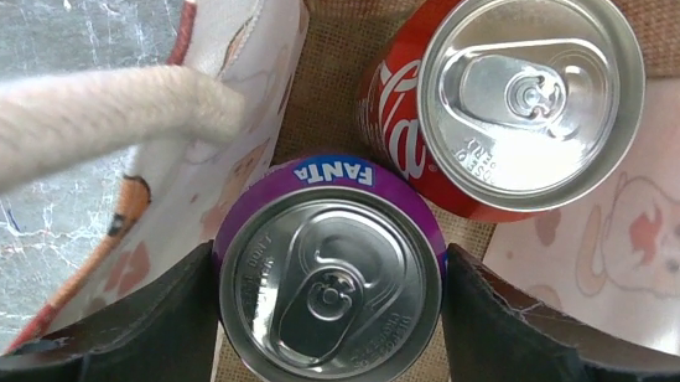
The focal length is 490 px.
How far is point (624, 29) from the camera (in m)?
0.107
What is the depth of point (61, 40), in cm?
21.0
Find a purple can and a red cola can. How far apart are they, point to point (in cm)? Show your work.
Purple can: at (331, 248), depth ~ 11.6 cm
Red cola can: at (502, 102), depth ~ 11.1 cm
Difference in the image plane ~ 5.2 cm
Depth difference = 11.6 - 11.1 = 0.5 cm
Distance = sqrt(difference in the image plane**2 + depth difference**2) = sqrt(5.2**2 + 0.5**2) = 5.2 cm
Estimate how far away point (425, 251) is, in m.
0.117
